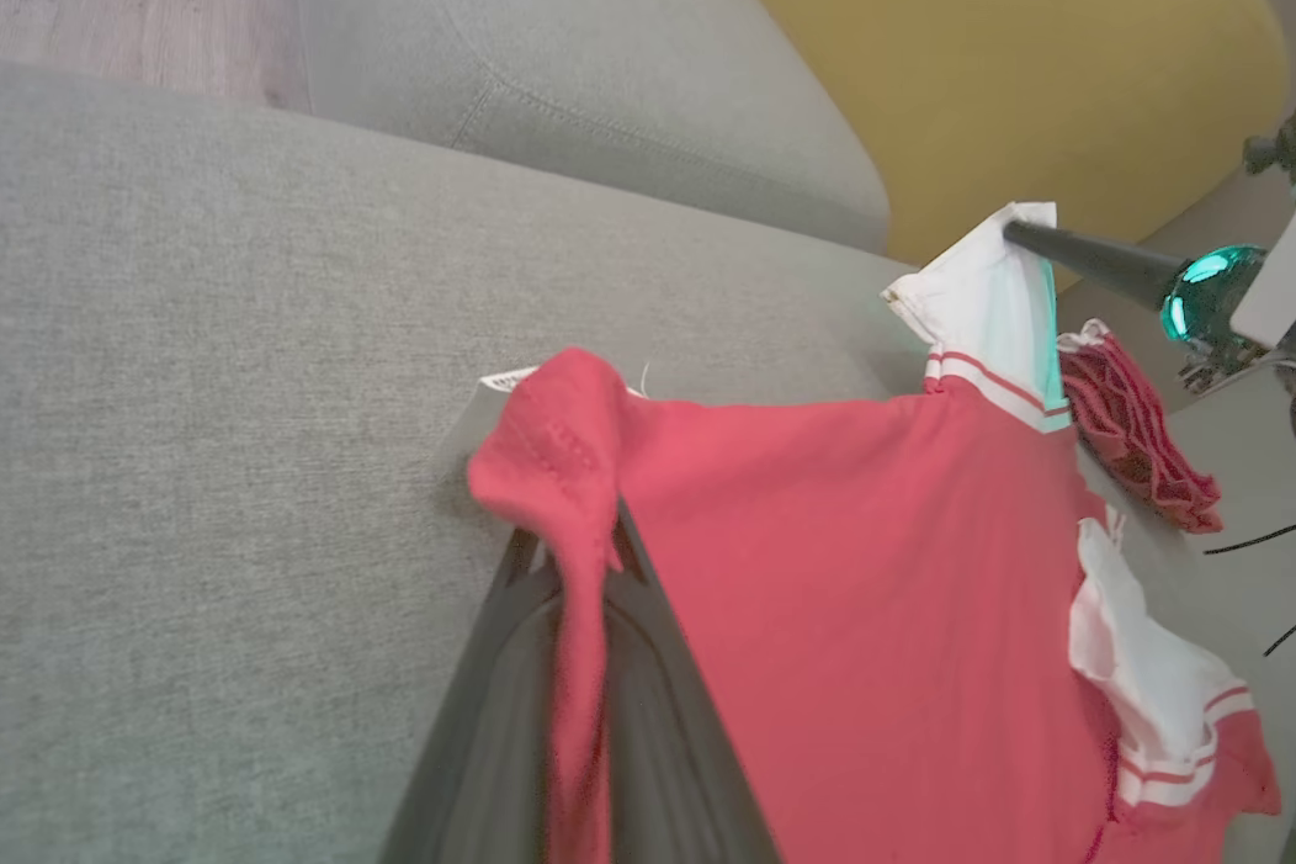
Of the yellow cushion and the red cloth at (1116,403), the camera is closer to the red cloth.
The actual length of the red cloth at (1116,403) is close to 18.3 cm.
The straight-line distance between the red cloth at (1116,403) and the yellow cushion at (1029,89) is 39.9 cm.
